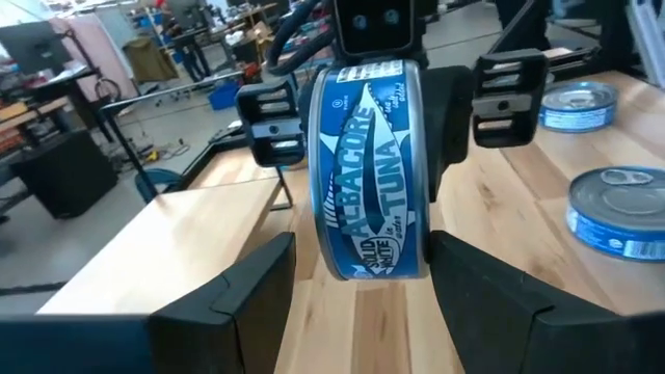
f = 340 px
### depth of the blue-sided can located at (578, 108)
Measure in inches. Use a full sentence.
The depth of the blue-sided can located at (578, 108) is 16.0 in.

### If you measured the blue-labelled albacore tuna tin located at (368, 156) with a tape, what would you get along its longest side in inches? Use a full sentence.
The estimated length of the blue-labelled albacore tuna tin located at (368, 156) is 2.6 in.

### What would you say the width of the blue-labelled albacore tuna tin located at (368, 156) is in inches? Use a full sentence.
The true width of the blue-labelled albacore tuna tin located at (368, 156) is 1.3 in.

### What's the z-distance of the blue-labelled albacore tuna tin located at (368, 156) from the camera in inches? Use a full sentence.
The z-distance from the camera to the blue-labelled albacore tuna tin located at (368, 156) is 3.8 in.

